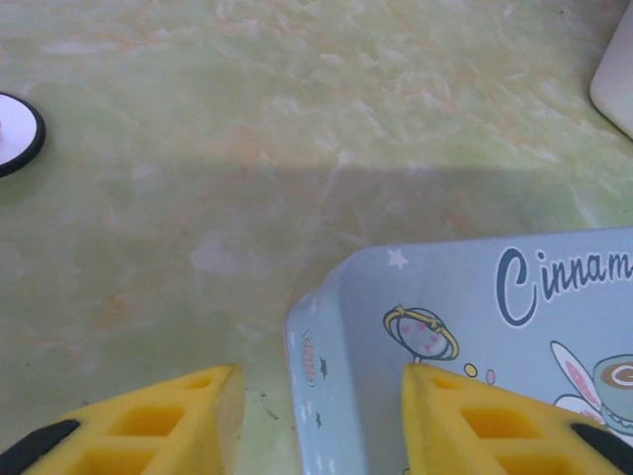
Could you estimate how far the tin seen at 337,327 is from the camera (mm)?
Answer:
97
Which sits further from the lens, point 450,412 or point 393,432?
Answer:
point 393,432
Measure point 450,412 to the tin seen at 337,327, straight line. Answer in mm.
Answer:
36
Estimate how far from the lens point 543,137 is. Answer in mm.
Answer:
255
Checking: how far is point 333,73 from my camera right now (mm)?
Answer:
218
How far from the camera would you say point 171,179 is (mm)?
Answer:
171
